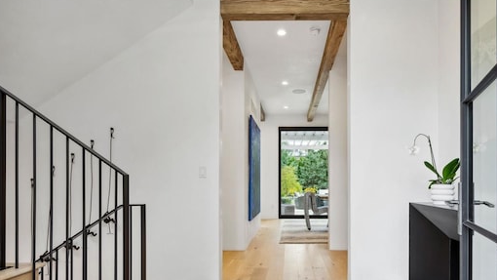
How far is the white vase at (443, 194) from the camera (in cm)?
215.0
